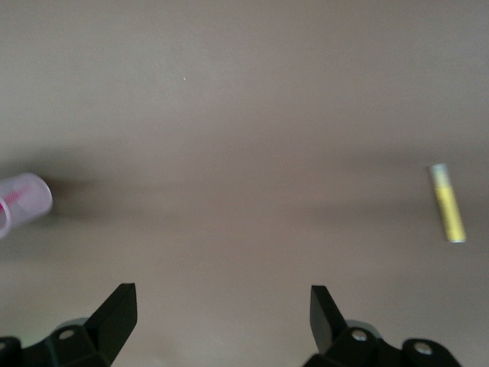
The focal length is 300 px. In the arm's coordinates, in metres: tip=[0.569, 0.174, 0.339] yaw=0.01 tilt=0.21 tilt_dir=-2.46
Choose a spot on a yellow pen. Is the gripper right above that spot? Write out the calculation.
Yellow pen: at (447, 203)
Spot straight below the gripper: (272, 171)
Error right in the picture ≈ 0.270 m
Error up in the picture ≈ -0.044 m
Picture right, in the arm's axes = (cos(yaw), sin(yaw)) = (cos(0.01), sin(0.01)) = (1.000, 0.010)
Picture up, in the arm's axes = (-sin(yaw), cos(yaw)) = (-0.010, 1.000)
Move = error right · picture right + error up · picture up = 0.270 · (1.000, 0.010) + (-0.044) · (-0.010, 1.000) = (0.270, -0.041) m
New position = tip + move = (0.569, 0.174) + (0.270, -0.041) = (0.839, 0.133) m
Distance to move = √(0.270² + (-0.041)²) = 0.273 m
Lined up (within 0.02 m)? 0.273 ≥ 0.02, so no
